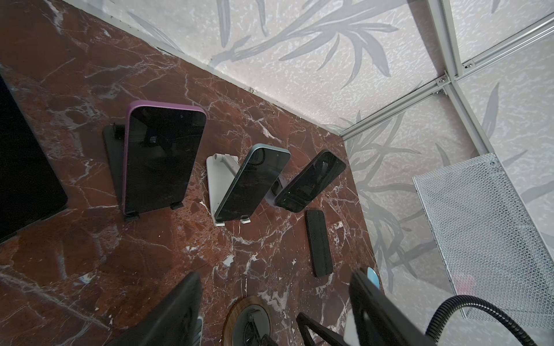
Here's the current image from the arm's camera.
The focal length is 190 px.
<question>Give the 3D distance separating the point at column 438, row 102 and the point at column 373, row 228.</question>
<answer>The distance of the point at column 438, row 102 from the point at column 373, row 228 is about 45.9 cm.</answer>
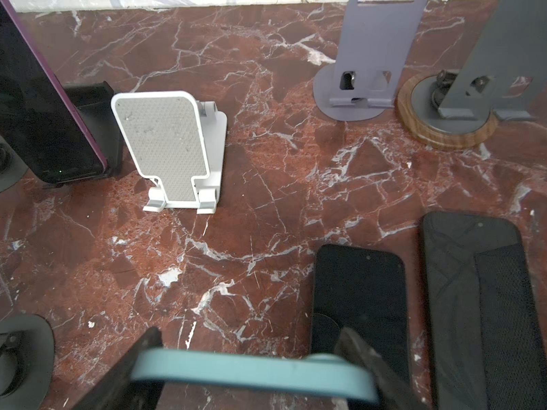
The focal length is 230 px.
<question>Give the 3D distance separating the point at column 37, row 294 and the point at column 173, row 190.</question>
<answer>The distance of the point at column 37, row 294 from the point at column 173, row 190 is about 16.2 cm.</answer>
